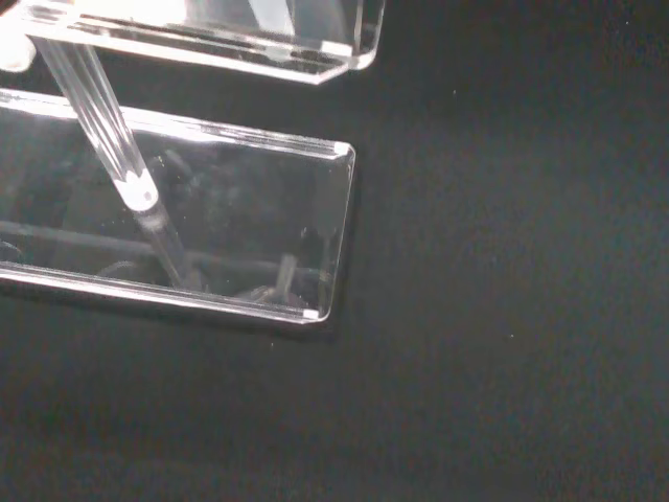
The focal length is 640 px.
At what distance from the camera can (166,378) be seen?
0.28m

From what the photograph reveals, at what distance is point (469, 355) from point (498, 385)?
0.02 meters

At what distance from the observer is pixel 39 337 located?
289 millimetres

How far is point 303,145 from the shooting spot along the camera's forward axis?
33.1 cm

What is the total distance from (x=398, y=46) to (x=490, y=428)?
211 mm

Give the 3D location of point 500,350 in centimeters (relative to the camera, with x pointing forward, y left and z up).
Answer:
(29.8, -7.6, -4.6)

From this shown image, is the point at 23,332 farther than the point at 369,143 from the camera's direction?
No

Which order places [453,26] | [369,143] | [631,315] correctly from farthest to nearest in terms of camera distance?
[453,26]
[369,143]
[631,315]

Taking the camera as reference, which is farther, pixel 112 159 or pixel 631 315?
pixel 631 315

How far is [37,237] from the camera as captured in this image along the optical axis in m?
0.30

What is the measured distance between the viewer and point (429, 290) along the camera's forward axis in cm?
30.7

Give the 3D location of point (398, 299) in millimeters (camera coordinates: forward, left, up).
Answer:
(304, -29, -23)

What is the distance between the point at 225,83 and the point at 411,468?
218 millimetres

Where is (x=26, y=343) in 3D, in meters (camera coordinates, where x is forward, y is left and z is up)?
(0.288, 0.139, -0.041)

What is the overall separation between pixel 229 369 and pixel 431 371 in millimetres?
92

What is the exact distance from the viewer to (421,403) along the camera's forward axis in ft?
0.94

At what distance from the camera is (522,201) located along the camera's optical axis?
328 mm

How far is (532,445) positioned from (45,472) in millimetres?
208

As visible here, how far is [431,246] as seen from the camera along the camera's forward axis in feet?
1.04

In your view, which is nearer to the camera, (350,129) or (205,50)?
(205,50)

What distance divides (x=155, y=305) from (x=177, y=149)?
0.08 m

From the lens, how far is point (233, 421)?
280mm

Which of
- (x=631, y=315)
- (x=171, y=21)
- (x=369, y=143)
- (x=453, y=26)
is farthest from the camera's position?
(x=453, y=26)
